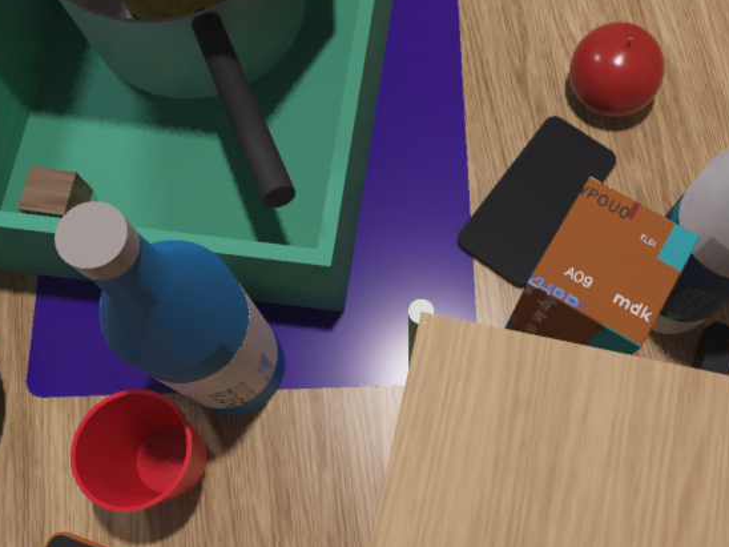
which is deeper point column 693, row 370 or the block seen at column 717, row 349 The block seen at column 717, row 349
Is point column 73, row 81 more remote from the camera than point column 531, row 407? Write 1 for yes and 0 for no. 1
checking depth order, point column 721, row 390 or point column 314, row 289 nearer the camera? Point column 721, row 390
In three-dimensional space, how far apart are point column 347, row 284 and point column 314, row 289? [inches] ~2.3 inches
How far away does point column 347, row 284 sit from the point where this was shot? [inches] ~25.4 inches
